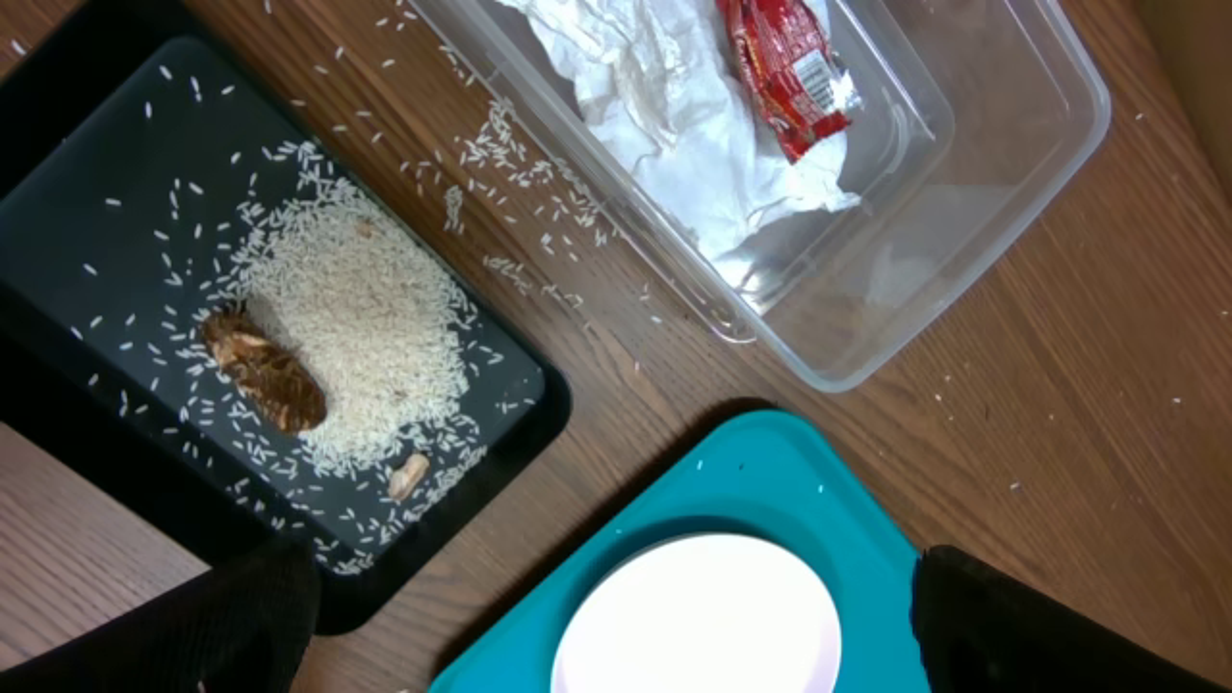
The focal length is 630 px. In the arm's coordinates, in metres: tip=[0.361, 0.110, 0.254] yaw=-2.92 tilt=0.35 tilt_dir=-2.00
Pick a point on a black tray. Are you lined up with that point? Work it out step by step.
Black tray: pixel (91, 153)
Going straight down, the gripper lands at: (518, 330)
Error right in the image ≈ -0.191 m
Error up in the image ≈ 0.087 m
Image right, in the arm's axes = (cos(yaw), sin(yaw)) = (cos(-2.92), sin(-2.92)) = (-0.976, -0.220)
Image up, in the arm's axes = (-sin(yaw), cos(yaw)) = (0.220, -0.976)
Move = error right × image right + error up × image up = -0.191 × (-0.976, -0.220) + 0.087 × (0.220, -0.976) = (0.206, -0.043) m
New position = tip + move = (0.361, 0.110) + (0.206, -0.043) = (0.567, 0.067) m
Length of the move = √(0.206² + (-0.043)²) = 0.210 m
Lined up (within 0.02 m)? 0.210 ≥ 0.02, so no
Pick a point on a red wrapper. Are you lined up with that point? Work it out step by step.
Red wrapper: pixel (794, 76)
Going straight down, the gripper lands at: (518, 330)
Error right in the image ≈ 0.137 m
Error up in the image ≈ 0.131 m
Image right, in the arm's axes = (cos(yaw), sin(yaw)) = (cos(-2.92), sin(-2.92)) = (-0.976, -0.220)
Image up, in the arm's axes = (-sin(yaw), cos(yaw)) = (0.220, -0.976)
Move = error right × image right + error up × image up = 0.137 × (-0.976, -0.220) + 0.131 × (0.220, -0.976) = (-0.105, -0.158) m
New position = tip + move = (0.361, 0.110) + (-0.105, -0.158) = (0.256, -0.048) m
Length of the move = √((-0.105)² + (-0.158)²) = 0.190 m
Lined up (within 0.02 m)? 0.190 ≥ 0.02, so no
